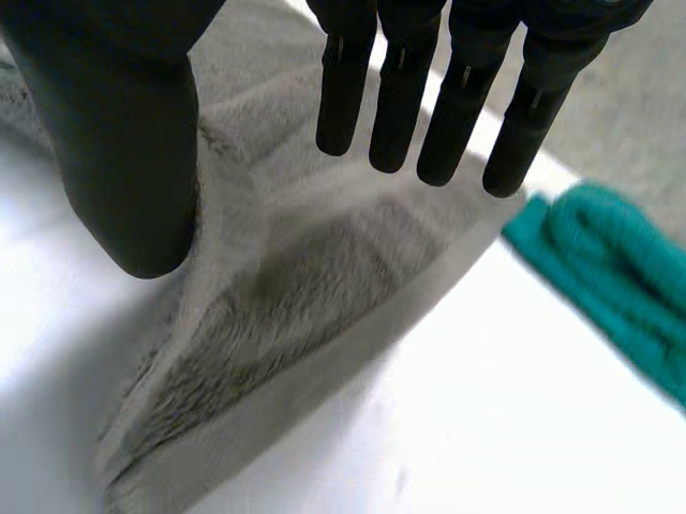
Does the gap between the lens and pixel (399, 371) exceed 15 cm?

Yes

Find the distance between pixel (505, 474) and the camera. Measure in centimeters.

20.7 cm

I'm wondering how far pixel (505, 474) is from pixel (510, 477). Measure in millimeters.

3 mm

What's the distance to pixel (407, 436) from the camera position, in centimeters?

20.3 cm

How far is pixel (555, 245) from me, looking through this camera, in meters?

0.290 m

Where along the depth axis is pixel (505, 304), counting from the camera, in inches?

10.6 in

